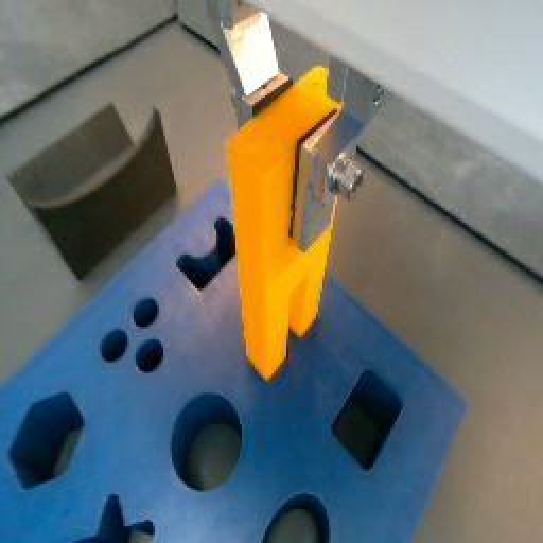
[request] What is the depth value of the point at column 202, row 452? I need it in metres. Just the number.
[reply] 0.241
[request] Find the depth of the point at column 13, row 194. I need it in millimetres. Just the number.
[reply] 359
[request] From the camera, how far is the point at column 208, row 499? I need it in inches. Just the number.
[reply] 7.3
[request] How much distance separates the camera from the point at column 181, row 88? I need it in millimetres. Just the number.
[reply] 436
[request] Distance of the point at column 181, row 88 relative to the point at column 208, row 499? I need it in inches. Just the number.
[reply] 15.1
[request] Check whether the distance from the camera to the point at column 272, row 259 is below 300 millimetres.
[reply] Yes
